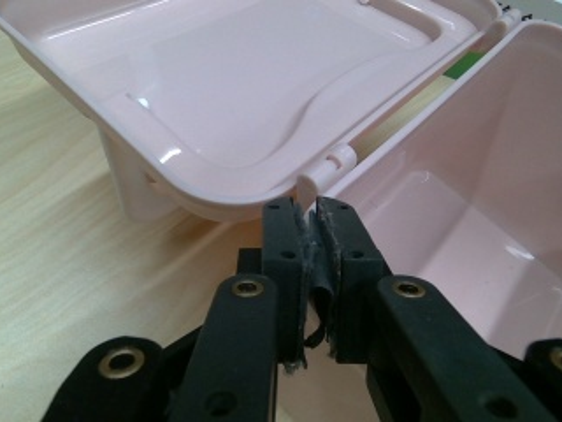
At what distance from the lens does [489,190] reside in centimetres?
27.9

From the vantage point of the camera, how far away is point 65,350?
18.7 cm

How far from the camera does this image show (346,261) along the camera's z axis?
0.079m

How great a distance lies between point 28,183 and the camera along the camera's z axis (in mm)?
226

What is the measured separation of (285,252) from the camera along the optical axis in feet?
0.274

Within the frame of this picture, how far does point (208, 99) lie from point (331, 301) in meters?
0.119

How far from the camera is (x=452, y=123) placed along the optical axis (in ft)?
0.830

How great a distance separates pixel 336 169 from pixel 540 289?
23.1 cm

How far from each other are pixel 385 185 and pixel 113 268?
191 millimetres

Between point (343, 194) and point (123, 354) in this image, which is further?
point (343, 194)

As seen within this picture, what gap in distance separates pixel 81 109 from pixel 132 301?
0.109 meters

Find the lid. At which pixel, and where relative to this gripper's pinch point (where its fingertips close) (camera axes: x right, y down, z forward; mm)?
(234, 80), offset (-29, -69, 66)

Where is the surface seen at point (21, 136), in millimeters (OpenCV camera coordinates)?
(-167, -48, 241)

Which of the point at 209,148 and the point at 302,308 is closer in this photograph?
the point at 302,308

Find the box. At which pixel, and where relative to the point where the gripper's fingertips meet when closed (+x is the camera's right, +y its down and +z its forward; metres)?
(515, 176), offset (0.152, -0.031, 0.147)

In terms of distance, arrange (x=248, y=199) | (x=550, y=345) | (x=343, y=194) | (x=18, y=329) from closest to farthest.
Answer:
(x=550, y=345), (x=248, y=199), (x=343, y=194), (x=18, y=329)

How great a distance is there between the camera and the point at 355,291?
80 millimetres

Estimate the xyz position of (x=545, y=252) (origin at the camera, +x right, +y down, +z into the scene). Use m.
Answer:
(0.188, 0.029, 0.274)

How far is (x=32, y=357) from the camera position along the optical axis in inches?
7.16
